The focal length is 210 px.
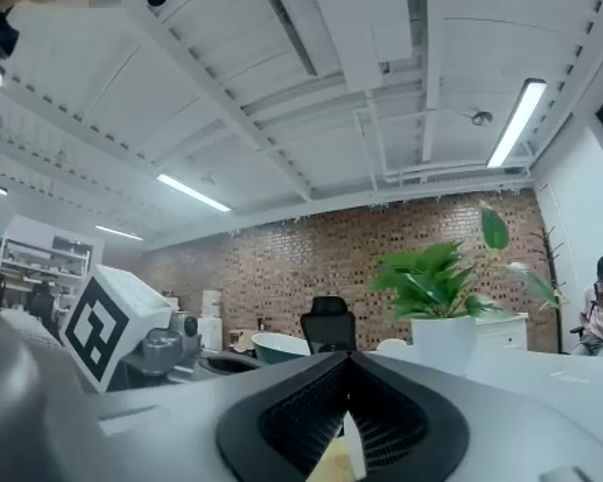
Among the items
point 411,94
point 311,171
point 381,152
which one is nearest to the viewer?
point 411,94

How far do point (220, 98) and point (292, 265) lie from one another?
2284 mm

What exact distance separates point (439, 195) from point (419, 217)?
444 millimetres

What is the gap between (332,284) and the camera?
2.777 meters

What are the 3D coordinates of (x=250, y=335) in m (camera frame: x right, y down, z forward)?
(-0.754, 1.292, 2.771)

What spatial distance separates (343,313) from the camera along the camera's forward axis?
1.719 m

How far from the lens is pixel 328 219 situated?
309.9 cm

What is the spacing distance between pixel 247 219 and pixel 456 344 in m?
3.837

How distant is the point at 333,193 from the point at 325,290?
1.536 meters

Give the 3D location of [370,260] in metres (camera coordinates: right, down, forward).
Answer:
(0.903, 0.250, 2.614)

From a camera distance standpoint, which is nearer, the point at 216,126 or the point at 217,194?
the point at 216,126

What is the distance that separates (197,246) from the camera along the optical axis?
4433mm

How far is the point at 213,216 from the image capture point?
169.60 inches

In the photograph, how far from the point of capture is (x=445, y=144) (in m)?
2.007

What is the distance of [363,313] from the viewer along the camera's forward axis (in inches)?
96.96

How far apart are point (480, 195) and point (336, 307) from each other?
2451mm

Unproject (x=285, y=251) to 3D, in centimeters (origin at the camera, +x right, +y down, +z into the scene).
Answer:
(-24.9, 16.9, 329.0)

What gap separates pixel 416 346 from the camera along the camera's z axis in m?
0.238

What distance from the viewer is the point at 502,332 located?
129.3 centimetres

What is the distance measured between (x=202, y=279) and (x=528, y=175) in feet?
18.783

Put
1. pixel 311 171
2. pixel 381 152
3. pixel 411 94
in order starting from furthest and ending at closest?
pixel 311 171 > pixel 381 152 > pixel 411 94

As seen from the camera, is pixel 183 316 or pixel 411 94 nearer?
pixel 183 316

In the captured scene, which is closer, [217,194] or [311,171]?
[311,171]
